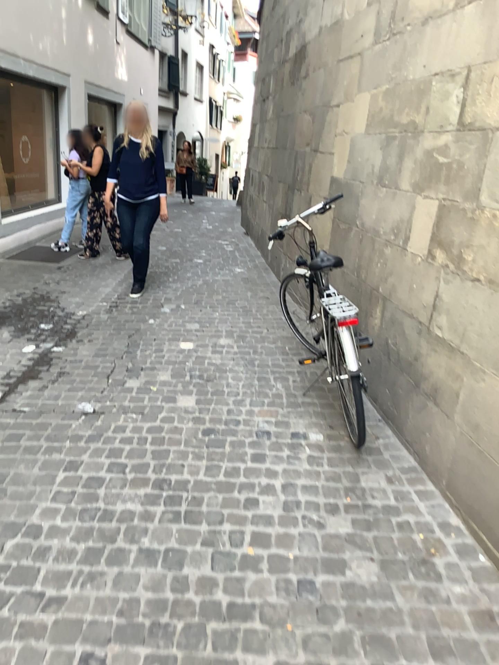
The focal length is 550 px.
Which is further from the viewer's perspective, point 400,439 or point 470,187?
point 400,439

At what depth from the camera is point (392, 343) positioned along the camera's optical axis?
10.0 feet

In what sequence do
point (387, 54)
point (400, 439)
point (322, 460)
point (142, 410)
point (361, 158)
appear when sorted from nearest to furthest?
point (322, 460)
point (400, 439)
point (142, 410)
point (387, 54)
point (361, 158)

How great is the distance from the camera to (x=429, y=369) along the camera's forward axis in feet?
8.54

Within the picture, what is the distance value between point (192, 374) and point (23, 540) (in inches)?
65.5

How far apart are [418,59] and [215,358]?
7.20 feet

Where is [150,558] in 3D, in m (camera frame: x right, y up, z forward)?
(-0.36, -0.85, 2.01)

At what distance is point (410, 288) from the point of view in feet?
9.37

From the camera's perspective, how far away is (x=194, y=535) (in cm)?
214

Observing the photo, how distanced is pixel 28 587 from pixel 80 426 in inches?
44.5

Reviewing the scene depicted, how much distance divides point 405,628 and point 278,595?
1.38 ft

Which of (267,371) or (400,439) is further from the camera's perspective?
(267,371)

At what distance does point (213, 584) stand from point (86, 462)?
0.97 metres

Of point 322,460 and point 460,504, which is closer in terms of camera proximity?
point 460,504

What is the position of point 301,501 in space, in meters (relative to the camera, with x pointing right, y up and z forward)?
(0.23, -0.76, 2.36)

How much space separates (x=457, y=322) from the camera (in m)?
2.39

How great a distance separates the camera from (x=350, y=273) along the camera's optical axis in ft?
12.2

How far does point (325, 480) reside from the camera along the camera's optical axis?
251 cm

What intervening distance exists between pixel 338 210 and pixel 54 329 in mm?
2356

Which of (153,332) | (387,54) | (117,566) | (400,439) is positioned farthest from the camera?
(153,332)

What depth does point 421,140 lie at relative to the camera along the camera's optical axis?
281 cm

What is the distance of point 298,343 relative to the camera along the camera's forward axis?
413cm

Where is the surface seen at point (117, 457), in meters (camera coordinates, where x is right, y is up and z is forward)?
(-0.63, -0.63, 2.63)
